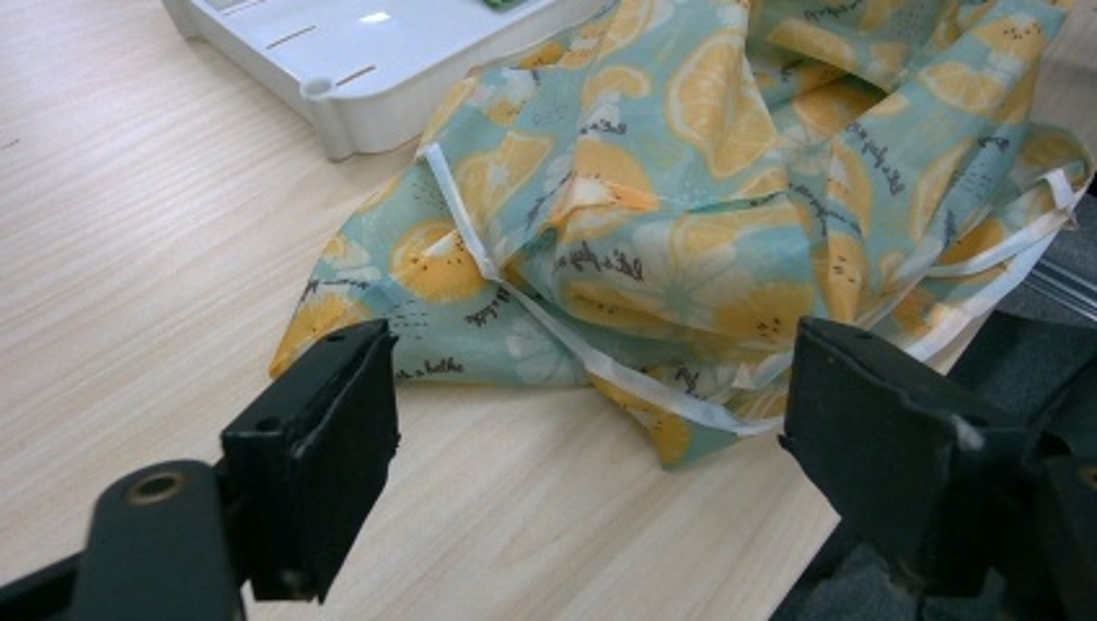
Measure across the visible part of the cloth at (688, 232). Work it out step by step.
Real size ≈ 29.3 cm
Edges: (340, 232), (1051, 232)
Size in pixels = 1051 - 340 = 711 px
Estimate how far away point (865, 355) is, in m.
0.082
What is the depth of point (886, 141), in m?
0.199
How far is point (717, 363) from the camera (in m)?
0.195
